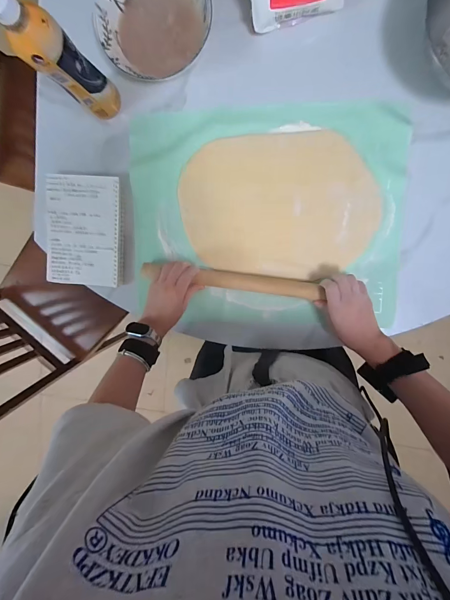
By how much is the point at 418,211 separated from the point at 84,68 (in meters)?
0.567

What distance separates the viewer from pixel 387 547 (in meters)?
0.193

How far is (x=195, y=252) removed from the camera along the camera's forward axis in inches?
21.28

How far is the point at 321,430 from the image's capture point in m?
0.312

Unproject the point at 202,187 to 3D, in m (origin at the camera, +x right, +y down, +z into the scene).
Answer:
(-0.039, -0.206, 0.512)

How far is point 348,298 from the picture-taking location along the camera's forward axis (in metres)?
0.442

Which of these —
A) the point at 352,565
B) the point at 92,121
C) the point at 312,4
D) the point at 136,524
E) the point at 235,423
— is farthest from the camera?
the point at 92,121

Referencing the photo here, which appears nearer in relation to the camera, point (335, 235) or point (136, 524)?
point (136, 524)

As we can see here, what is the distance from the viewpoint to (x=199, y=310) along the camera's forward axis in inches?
21.90

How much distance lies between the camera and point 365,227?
0.472m

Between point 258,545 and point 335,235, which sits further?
point 335,235

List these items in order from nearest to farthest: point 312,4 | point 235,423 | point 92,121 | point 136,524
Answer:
point 136,524 → point 235,423 → point 312,4 → point 92,121

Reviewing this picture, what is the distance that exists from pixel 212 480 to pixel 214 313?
33.7 cm

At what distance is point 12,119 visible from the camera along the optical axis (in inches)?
36.25

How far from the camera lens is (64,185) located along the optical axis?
535mm

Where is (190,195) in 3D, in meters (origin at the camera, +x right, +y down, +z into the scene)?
(-0.062, -0.191, 0.513)

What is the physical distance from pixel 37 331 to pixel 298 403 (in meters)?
0.910

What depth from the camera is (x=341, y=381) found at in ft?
1.466

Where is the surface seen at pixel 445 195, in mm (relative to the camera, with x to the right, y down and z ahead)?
(367, -174, 452)

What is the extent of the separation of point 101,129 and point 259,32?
320 mm

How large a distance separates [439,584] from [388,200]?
491 mm

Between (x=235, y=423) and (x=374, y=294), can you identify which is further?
(x=374, y=294)

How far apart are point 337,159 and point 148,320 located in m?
0.408
